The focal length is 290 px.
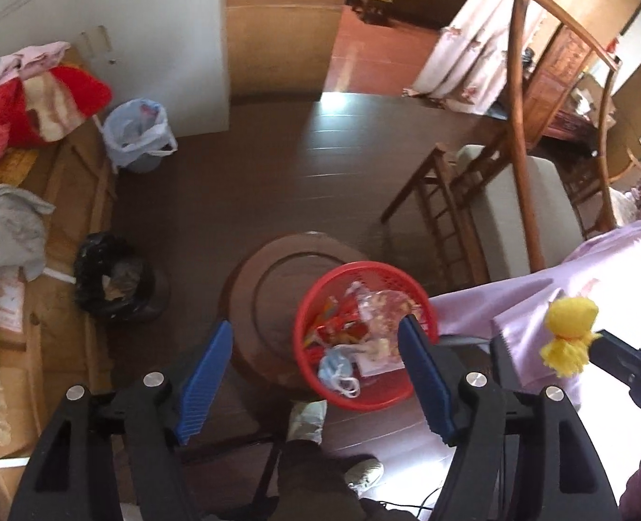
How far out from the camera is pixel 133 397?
6.3 cm

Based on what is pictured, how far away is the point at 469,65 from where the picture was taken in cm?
129.7

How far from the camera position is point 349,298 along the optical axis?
1.399 ft

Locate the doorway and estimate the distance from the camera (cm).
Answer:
[375, 14], 213.5 cm

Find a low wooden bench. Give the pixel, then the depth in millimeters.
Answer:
[74,208], 617 millimeters

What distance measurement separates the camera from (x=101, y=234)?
65.1 centimetres

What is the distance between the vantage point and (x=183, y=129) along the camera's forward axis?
3.391 ft

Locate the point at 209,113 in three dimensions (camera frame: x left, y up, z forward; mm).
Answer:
(444, 587, 998)

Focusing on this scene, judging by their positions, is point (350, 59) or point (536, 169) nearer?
point (536, 169)

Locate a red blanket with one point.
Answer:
[32,104]

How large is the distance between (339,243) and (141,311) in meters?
0.600

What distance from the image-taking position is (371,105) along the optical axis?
1399 mm

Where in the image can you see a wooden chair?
(527, 142)

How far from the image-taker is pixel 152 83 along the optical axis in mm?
760

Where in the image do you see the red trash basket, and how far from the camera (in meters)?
[364, 397], 0.376 meters

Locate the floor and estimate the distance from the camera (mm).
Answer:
[277, 170], 1122 mm

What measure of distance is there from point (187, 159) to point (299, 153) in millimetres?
477

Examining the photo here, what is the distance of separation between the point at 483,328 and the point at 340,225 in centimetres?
81.8

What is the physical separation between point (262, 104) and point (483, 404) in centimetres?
145.8

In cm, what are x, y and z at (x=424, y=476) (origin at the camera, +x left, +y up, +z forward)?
(-38.4, -80.3, 80.7)

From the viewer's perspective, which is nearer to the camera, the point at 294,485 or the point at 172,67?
the point at 294,485

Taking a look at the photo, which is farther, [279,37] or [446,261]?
[279,37]

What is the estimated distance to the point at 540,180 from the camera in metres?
0.669
